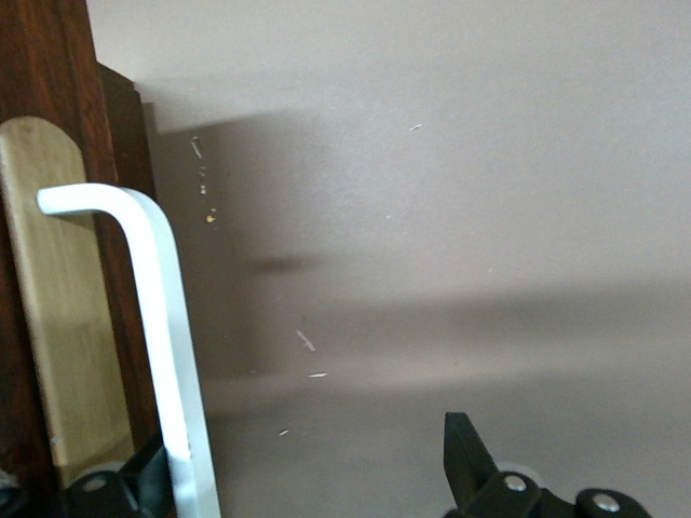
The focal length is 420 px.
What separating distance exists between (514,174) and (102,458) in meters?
0.238

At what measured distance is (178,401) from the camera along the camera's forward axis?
0.390ft

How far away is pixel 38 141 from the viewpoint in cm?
12.8

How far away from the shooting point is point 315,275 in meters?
0.267

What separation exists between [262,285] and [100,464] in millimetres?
150

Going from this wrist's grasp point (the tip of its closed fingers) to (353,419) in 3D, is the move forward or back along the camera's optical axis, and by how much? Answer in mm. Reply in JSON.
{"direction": "forward", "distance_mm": 109}

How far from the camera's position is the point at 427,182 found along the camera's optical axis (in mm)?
251

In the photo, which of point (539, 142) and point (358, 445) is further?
point (358, 445)

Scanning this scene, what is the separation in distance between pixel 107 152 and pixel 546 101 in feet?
0.738

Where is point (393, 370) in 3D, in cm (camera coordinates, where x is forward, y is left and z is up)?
(26.7, -2.8, -6.8)

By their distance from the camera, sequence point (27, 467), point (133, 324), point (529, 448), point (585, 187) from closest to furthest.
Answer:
point (27, 467), point (133, 324), point (585, 187), point (529, 448)

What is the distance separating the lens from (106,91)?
0.227 metres

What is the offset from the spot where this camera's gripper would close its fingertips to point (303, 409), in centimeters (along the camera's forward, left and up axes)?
(11.3, 1.9, -3.5)

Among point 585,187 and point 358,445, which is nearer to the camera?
point 585,187

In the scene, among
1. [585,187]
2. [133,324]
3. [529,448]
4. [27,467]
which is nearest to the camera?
[27,467]

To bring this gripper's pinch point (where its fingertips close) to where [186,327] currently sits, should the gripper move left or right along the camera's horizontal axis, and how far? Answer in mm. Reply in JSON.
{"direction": "left", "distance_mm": 38}

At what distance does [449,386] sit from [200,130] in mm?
227

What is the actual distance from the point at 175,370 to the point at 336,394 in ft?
0.557

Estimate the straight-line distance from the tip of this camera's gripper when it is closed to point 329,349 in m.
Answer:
0.107

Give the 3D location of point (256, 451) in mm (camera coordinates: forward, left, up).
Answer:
(285, 63, -129)

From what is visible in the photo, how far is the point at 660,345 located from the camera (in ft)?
0.799

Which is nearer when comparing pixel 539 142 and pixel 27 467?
pixel 27 467

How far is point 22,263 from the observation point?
11.9 cm

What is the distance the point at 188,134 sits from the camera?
268 mm

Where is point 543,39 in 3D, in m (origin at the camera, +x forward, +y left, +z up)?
(0.234, -0.110, 0.127)

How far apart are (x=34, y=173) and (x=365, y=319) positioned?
18.7 cm

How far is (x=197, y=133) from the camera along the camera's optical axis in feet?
0.875
